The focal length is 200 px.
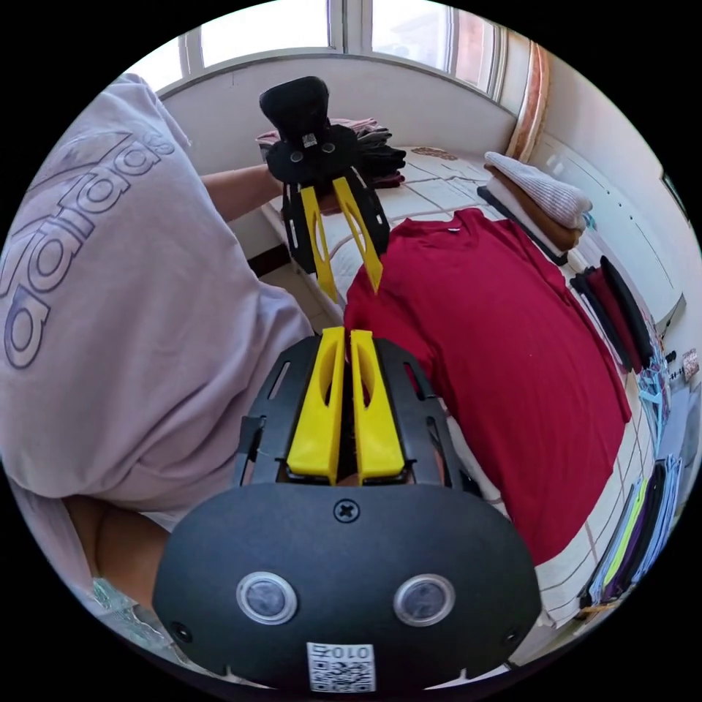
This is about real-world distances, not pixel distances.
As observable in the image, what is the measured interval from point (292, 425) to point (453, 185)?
869mm

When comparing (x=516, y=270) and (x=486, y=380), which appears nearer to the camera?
(x=486, y=380)

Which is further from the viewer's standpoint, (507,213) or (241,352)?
(507,213)

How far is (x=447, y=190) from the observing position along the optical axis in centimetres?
49.5

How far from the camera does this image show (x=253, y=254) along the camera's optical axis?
1.006 meters

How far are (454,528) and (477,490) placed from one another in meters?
0.333

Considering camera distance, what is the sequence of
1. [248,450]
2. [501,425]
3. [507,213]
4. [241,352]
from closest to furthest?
[248,450] < [241,352] < [501,425] < [507,213]

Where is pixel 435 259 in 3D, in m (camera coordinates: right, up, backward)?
(0.155, 0.182, -0.335)

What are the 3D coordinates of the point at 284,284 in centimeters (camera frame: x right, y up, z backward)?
(-39.8, 44.5, -115.0)

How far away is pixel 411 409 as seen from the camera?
0.078m

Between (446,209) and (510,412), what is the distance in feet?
1.719

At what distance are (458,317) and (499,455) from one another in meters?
0.219

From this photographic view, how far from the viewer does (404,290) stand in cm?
31.3

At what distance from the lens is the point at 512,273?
336mm

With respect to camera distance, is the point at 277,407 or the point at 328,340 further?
the point at 328,340

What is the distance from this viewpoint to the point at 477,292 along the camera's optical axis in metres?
0.310

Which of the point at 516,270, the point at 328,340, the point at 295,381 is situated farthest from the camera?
the point at 516,270

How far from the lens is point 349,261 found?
1.236ft

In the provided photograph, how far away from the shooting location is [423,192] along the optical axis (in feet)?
1.547

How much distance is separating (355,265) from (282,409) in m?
0.356

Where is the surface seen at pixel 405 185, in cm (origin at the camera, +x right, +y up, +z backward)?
(16.8, 53.3, -48.8)

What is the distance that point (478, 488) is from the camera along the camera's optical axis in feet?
0.853

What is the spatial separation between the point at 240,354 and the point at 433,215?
526 millimetres
